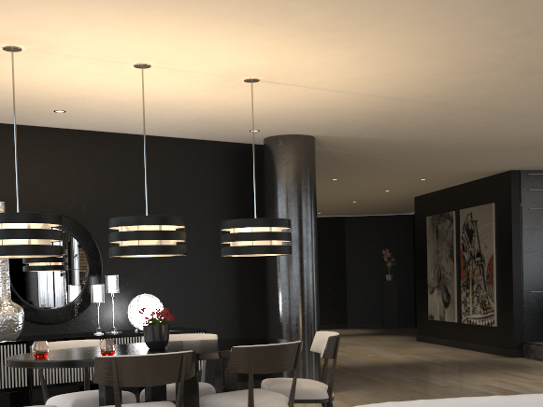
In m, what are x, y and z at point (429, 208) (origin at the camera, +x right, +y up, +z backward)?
(2.85, -0.11, -15.05)

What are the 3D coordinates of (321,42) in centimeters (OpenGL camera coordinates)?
(32, 102, -544)

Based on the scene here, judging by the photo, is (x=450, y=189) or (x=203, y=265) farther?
(x=450, y=189)

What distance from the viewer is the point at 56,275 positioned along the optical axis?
7.80 metres

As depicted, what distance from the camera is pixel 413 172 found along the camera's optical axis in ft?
39.7

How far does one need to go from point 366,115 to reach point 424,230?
777cm

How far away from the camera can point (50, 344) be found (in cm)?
607

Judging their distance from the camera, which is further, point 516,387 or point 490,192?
point 490,192

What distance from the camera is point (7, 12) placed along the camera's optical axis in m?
4.69

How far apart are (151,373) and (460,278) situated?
31.8 ft

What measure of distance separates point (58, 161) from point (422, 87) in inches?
137

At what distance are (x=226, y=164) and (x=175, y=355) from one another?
4322 mm

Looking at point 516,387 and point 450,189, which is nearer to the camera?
point 516,387

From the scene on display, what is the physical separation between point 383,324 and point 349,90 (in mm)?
13473

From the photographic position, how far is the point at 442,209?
14.5 meters

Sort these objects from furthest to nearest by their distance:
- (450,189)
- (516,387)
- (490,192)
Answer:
(450,189), (490,192), (516,387)

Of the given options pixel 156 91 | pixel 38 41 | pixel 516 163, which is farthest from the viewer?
pixel 516 163

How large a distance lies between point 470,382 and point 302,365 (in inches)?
83.5

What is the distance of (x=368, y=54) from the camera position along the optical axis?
5765mm

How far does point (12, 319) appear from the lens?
701 centimetres

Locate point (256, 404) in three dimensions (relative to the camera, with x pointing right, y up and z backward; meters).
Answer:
(-0.10, -1.33, -5.36)

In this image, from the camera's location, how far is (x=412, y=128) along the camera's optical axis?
28.2ft

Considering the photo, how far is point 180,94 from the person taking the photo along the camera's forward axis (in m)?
6.78
